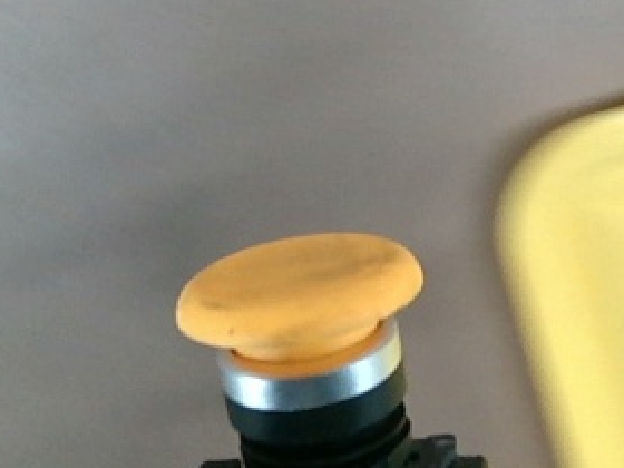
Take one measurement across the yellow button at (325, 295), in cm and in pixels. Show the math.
Physical size ≈ 4.1 cm
Edges: (176, 318), (423, 281)
Size in pixels = sqrt((423 - 176)^2 + (318 - 281)^2) = 250 px
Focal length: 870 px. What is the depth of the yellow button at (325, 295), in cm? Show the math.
Depth = focal length * physical size / size in pixels = 870 * 4.1 / 250 = 14.3 cm
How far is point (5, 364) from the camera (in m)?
0.317
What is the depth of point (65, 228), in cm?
29.8
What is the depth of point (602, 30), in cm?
26.5
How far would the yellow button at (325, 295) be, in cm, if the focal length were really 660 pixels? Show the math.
Depth = focal length * physical size / size in pixels = 660 * 4.1 / 250 = 10.8 cm
